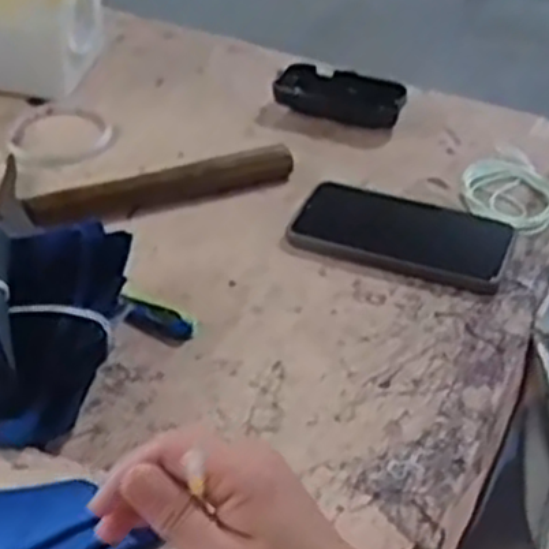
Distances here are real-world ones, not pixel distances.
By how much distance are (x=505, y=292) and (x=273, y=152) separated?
0.214 meters

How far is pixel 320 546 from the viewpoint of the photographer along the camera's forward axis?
38.6 cm

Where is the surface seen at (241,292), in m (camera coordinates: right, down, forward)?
(-0.022, 0.013, 0.649)

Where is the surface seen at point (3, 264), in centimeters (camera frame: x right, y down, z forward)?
(-15.1, -0.5, 54.4)

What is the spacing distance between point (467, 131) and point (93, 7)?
0.339 m

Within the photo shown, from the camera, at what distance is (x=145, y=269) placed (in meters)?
0.660

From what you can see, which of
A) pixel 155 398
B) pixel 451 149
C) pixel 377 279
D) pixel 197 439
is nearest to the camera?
pixel 197 439

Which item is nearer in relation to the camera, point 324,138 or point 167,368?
point 167,368

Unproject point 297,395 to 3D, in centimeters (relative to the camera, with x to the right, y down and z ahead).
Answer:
(1.4, 7.4, 58.2)

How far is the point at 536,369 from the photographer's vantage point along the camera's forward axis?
654mm

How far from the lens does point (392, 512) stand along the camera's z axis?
0.514 m

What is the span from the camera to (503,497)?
2.316 ft

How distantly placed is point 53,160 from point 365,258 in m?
0.270

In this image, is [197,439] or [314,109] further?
[314,109]

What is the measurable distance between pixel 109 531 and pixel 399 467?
0.631 ft

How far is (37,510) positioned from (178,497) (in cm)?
11.6

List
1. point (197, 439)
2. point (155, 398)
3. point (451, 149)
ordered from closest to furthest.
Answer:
point (197, 439) → point (155, 398) → point (451, 149)

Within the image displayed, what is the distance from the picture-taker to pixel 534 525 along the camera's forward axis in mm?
703

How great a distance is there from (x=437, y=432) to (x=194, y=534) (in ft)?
0.699

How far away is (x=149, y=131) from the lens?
32.04 inches

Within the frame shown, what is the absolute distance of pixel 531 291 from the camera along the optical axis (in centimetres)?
65.1

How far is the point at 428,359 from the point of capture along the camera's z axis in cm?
60.3

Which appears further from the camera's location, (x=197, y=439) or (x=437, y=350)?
(x=437, y=350)
